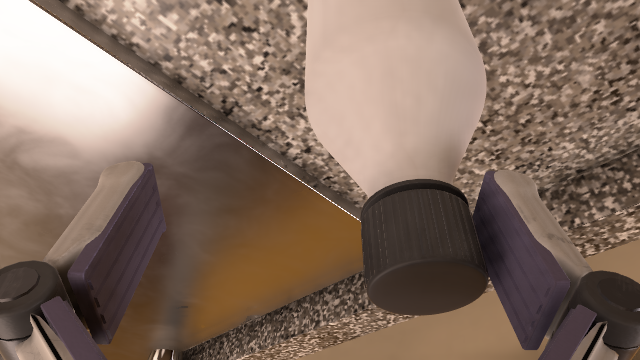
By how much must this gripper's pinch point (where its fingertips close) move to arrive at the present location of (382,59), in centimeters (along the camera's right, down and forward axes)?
(2.0, -4.3, 0.3)

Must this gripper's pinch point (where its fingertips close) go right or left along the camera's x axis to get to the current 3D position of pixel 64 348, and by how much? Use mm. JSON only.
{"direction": "left", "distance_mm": 45}

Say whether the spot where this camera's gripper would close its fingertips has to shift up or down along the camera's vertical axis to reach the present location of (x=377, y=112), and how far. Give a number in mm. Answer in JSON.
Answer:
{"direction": "up", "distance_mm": 26}

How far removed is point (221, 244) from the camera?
18.64 inches

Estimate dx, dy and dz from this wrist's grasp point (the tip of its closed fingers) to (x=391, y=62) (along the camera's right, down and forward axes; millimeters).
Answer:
(22, -42, 2)

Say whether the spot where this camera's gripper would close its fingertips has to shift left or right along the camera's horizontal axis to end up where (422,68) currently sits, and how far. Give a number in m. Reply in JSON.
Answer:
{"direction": "right", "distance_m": 0.032}

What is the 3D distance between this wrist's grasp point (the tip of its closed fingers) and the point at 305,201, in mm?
282

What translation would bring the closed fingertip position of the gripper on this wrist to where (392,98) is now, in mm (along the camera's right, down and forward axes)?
(22, -31, 0)

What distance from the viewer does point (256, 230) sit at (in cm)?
45.4

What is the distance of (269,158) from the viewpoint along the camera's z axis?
0.377m

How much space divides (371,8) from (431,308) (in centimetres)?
9.8

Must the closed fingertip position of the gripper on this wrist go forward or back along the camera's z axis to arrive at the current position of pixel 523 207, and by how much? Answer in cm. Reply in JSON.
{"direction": "back", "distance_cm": 2.2}

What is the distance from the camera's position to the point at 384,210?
120mm

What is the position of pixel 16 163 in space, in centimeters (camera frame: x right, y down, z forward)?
(-25.8, -1.4, 37.9)

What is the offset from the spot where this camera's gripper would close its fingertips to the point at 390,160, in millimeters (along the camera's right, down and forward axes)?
(21, -11, -4)

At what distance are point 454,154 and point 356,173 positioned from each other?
3.1cm

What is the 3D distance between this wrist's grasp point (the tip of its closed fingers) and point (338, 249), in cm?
35.2

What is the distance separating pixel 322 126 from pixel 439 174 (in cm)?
4.8

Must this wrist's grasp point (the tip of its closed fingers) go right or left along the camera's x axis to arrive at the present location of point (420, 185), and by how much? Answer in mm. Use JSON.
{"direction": "right", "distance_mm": 28}

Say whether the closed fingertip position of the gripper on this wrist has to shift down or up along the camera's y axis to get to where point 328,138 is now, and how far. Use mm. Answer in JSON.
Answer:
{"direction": "up", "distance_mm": 20}
